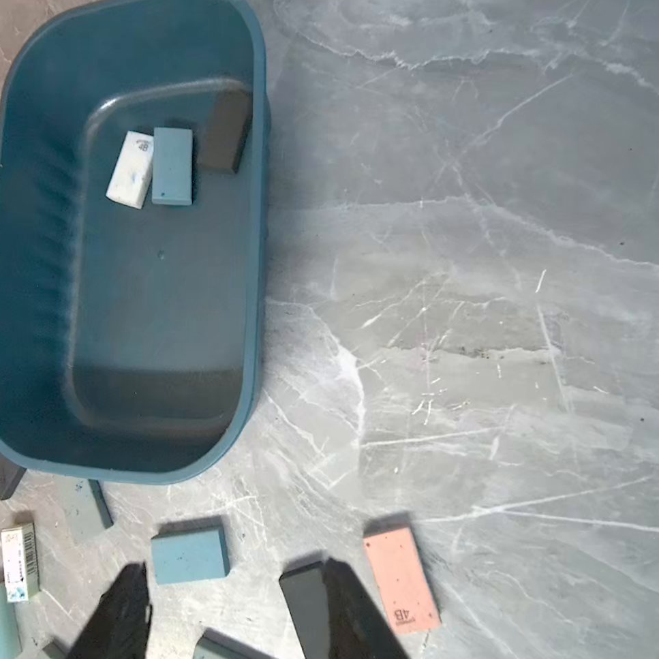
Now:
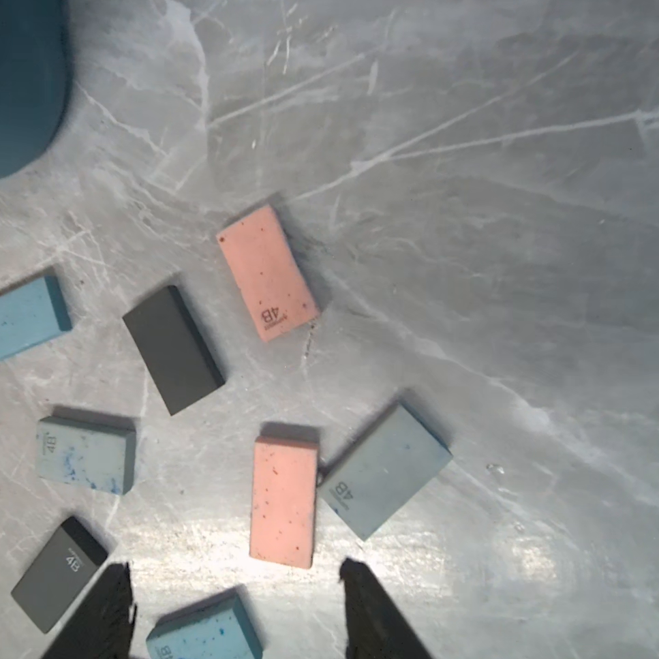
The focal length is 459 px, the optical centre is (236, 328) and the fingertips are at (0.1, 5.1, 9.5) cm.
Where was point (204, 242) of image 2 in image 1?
[349, 532]
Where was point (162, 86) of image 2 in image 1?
[328, 406]
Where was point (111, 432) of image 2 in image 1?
out of view
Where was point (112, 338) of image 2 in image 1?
[262, 587]
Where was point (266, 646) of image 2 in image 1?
out of view
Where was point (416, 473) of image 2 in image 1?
out of view
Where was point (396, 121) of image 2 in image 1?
[511, 485]
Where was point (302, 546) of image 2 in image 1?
out of view
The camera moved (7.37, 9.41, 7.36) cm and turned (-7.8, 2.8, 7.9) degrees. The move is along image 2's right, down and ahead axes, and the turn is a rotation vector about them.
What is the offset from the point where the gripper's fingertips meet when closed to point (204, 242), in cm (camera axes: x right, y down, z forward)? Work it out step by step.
Same point in image 1: (349, 532)
Lens distortion: small, but non-square pixels can throw off triangulation
Depth by eye ≈ 19.2 cm
Right of the camera ≈ -1.3 cm
Down from the camera ≈ -3.3 cm
Offset = (right, down, depth) − fingertips = (-1.3, -3.3, 19.2) − (0.1, 5.1, 9.5) = (-1.4, -8.4, 9.7) cm
Between the fingers? no
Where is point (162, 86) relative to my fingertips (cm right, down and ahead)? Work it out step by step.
Same point in image 1: (328, 406)
Lens distortion: small, but non-square pixels can throw off triangulation
Depth by eye ≈ 19.3 cm
Right of the camera ≈ -3.1 cm
Down from the camera ≈ -9.5 cm
Offset = (right, down, depth) − fingertips = (-3.1, -9.5, 19.3) − (0.1, 5.1, 9.5) = (-3.2, -14.6, 9.8) cm
Between the fingers? no
